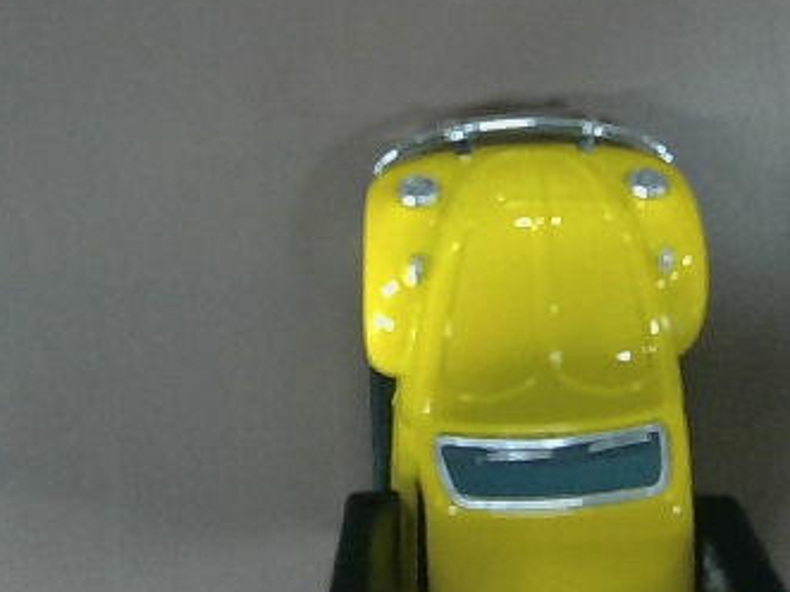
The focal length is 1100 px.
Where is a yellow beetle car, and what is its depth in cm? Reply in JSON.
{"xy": [535, 261], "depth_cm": 14.7}
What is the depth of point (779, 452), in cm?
18.0
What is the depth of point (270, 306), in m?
0.172
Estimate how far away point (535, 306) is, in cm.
14.6
